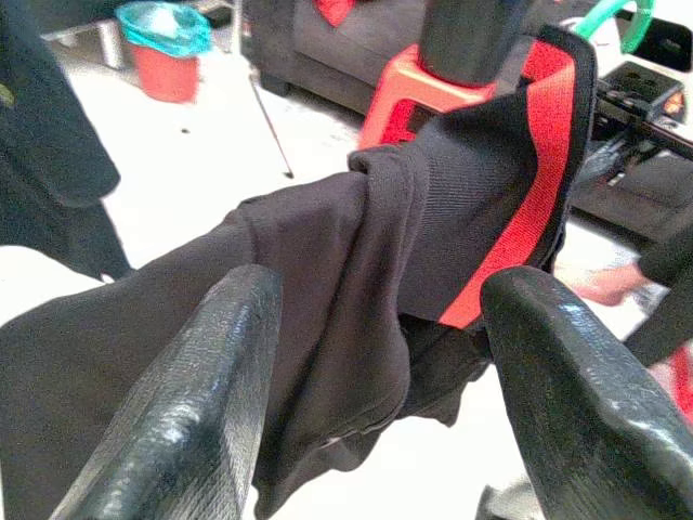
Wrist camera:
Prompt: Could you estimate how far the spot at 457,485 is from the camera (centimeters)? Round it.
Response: 85

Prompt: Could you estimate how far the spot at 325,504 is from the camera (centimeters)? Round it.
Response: 79

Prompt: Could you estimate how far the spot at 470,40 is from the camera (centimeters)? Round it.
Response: 96

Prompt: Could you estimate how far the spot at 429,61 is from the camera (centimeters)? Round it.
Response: 102

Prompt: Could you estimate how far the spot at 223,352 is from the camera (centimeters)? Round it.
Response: 6

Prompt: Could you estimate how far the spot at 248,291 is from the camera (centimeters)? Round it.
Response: 8

